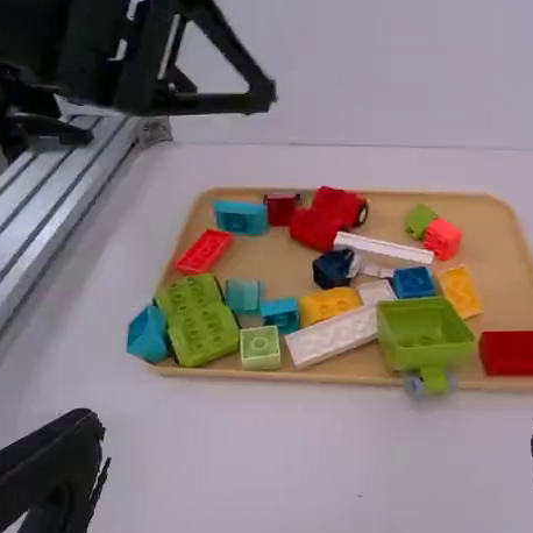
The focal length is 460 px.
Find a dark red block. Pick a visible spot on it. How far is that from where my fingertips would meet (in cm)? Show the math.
Where the fingertips would meet: pixel (321, 432), depth: about 9.5 cm
Dark red block: pixel (523, 352), depth: about 37.8 cm
Ahead = object depth - fingertip depth = 37.8 - 9.5 = 28.3 cm
Right of the fingertips: about 17.0 cm
Down from the fingertips: about 3.8 cm
Straight-line distance = sqrt(ahead^2 + right^2 + down^2) = sqrt(28.3^2 + 17.0^2 + 3.8^2) = 33.2 cm
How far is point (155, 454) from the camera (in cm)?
34.4
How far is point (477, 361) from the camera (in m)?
0.396
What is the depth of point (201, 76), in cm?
61.7
